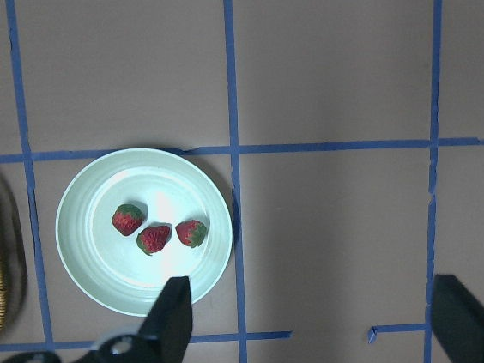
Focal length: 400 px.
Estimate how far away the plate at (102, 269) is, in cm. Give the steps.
Actual size ≈ 19.6 cm
Opposite edges: (59, 253), (226, 207)
Size in pixels = √((226 − 59)² + (253 − 207)²) = 173 px
Depth = focal length × actual size / size in pixels = 400 × 19.6 / 173 = 45.3 cm
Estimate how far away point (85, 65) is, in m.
0.450
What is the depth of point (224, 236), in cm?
46.7
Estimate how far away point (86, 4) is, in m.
0.442
